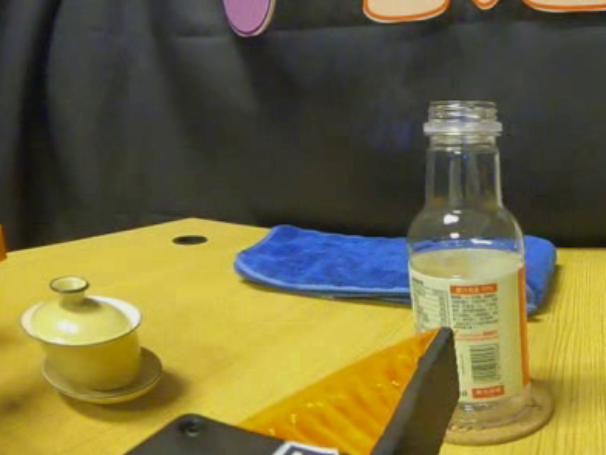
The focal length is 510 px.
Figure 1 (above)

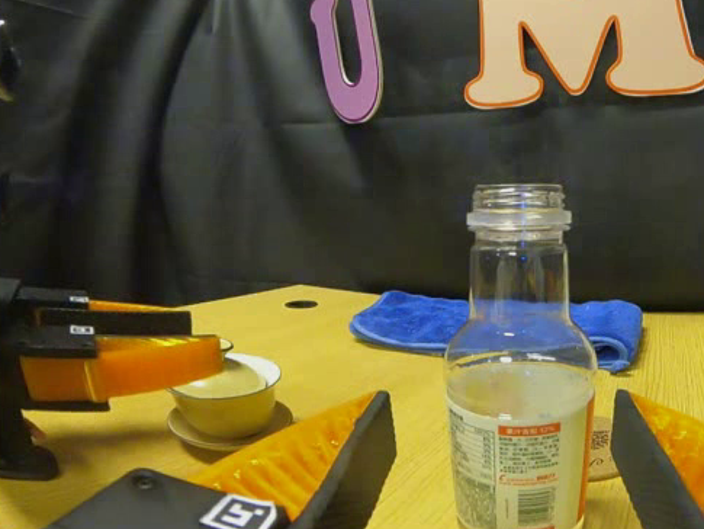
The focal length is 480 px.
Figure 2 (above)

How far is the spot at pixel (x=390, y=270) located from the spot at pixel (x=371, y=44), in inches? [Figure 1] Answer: 14.5 inches
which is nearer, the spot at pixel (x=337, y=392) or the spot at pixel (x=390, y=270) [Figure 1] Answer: The spot at pixel (x=337, y=392)
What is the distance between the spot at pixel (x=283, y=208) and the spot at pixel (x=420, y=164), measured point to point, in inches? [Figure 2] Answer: 13.7 inches
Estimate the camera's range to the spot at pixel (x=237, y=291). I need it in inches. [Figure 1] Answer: 21.9 inches
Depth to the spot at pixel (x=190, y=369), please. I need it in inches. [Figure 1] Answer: 14.8 inches
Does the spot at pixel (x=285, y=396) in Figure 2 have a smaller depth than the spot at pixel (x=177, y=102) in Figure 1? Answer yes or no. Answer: Yes
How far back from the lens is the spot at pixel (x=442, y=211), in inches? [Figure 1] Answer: 9.1 inches
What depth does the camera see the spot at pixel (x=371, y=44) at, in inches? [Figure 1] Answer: 25.7 inches
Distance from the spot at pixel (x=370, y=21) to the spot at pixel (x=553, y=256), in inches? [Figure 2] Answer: 31.3 inches
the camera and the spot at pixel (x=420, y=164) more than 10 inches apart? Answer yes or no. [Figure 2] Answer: Yes
